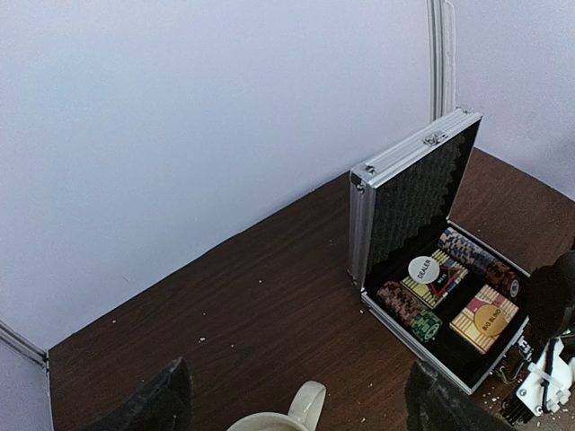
Input: In image terms, which way, right or left, should the gripper shift to go from the small silver aluminium briefcase at (404,189) over to the white patterned ceramic mug at (302,417)? Return JSON.
Output: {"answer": "left"}
Input: Of the two sideways gaps around the small silver aluminium briefcase at (404,189), is the gap to the left border the larger one? Return JSON.
Output: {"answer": "yes"}
